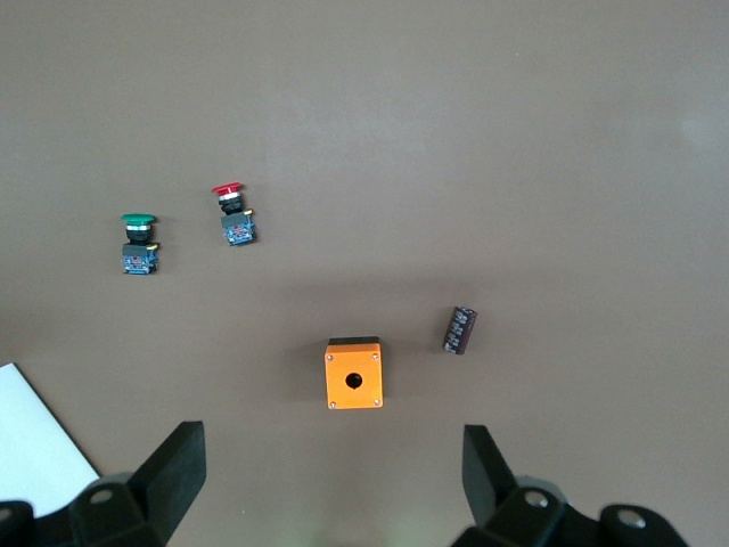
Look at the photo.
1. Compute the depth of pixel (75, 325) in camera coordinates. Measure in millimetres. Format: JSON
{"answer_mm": 625}
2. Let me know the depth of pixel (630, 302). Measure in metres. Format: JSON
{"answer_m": 0.620}
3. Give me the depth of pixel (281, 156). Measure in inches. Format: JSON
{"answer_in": 22.9}
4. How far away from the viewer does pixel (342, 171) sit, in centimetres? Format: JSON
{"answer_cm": 58.5}
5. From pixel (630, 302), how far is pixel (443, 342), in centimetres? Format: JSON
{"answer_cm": 27.0}
